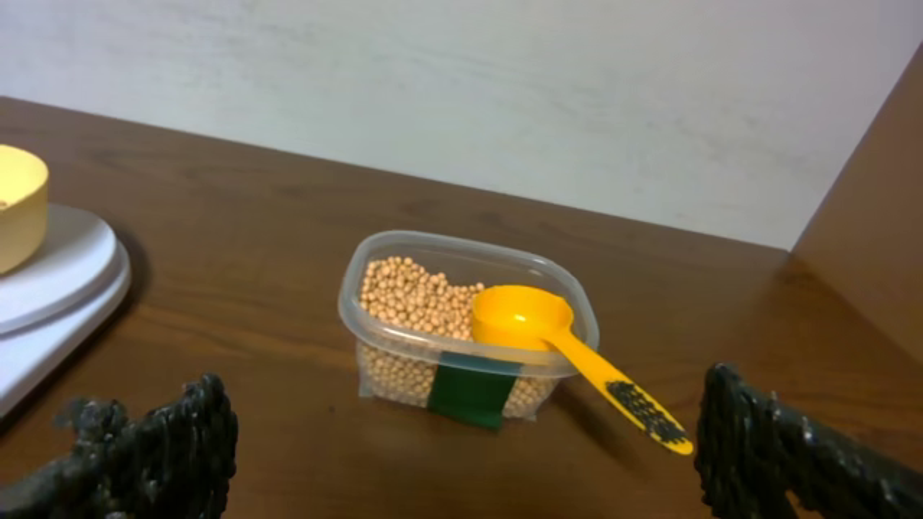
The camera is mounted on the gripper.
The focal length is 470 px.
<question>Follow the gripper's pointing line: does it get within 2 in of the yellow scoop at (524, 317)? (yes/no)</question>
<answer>No.</answer>
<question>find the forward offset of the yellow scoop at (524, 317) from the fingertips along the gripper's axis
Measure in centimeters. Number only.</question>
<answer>17.8</answer>
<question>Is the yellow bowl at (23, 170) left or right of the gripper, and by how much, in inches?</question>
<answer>left by 10.6</answer>
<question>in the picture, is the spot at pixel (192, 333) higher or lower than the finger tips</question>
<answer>Higher.</answer>
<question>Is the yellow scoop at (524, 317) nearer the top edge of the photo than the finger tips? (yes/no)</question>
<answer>Yes.</answer>
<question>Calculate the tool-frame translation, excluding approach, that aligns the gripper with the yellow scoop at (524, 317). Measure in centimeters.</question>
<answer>right by 4.1, down by 8.5</answer>
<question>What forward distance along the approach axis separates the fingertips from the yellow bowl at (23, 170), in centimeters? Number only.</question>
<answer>20.9</answer>
